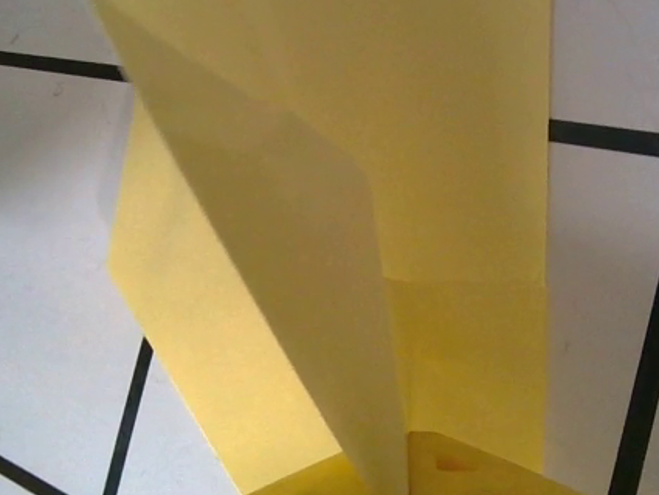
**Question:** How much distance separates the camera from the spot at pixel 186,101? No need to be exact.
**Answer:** 14 cm

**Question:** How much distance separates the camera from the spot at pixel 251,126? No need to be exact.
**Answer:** 13 cm

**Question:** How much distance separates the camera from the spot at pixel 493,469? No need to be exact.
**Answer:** 8 cm

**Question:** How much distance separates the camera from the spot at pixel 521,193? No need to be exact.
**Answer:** 10 cm

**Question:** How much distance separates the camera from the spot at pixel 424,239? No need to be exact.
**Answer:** 11 cm

